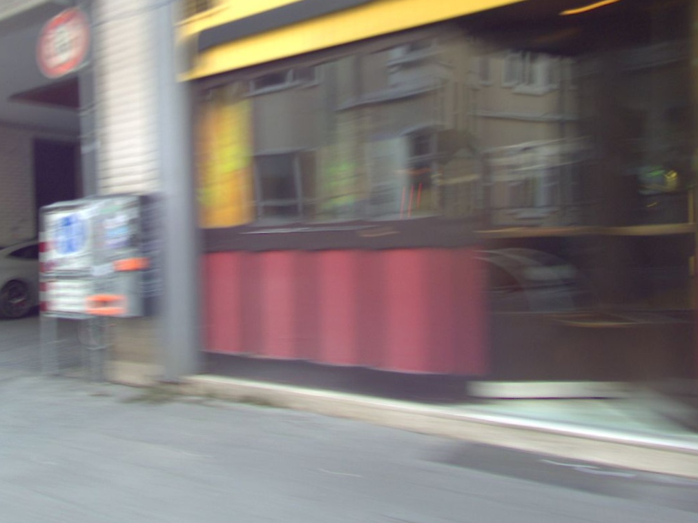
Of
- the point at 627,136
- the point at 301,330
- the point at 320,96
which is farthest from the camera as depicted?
the point at 320,96

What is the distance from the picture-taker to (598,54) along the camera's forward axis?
202 inches

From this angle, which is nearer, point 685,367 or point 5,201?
point 685,367

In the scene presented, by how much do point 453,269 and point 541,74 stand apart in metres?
2.05

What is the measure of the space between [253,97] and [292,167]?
1.00 metres

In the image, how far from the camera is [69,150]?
15920mm

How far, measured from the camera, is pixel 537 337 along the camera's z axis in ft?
16.4

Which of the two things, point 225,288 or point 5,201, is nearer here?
point 225,288

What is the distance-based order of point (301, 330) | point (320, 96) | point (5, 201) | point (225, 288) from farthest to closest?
1. point (5, 201)
2. point (320, 96)
3. point (225, 288)
4. point (301, 330)

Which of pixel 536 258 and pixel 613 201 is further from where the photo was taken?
pixel 536 258

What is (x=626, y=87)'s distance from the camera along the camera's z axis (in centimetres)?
489

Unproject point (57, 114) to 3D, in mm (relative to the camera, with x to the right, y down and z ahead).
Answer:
(-6018, -2990, 13475)

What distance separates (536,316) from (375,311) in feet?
3.43

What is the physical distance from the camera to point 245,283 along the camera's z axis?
18.2ft

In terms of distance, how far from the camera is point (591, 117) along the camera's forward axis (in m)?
5.00

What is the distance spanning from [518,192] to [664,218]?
14.8 feet

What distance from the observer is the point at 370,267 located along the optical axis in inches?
197

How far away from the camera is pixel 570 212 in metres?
5.80

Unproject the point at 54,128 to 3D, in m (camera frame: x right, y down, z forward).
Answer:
(-6.70, -2.97, 14.83)

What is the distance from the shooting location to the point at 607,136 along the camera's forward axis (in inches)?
199

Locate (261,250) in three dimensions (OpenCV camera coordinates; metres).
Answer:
(-0.70, -0.09, 5.47)

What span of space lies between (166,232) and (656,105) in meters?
7.03

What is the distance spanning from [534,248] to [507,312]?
86cm
